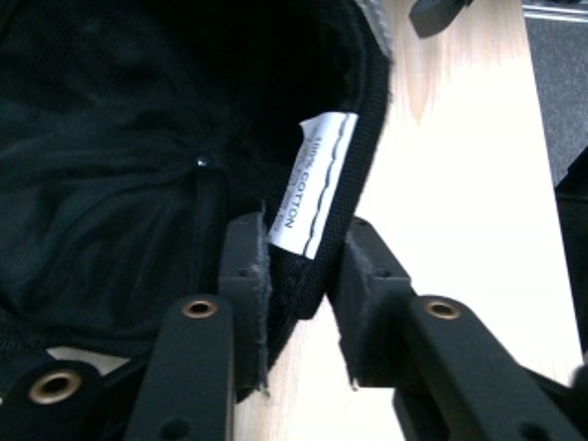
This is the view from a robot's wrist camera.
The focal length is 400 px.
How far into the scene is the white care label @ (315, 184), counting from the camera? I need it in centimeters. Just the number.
9.5
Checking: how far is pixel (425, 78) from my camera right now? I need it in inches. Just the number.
9.2
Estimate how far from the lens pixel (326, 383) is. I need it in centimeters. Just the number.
17.0
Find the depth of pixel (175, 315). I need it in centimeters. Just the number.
6.7
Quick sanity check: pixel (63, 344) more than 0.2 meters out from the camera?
no
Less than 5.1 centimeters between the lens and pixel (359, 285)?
no
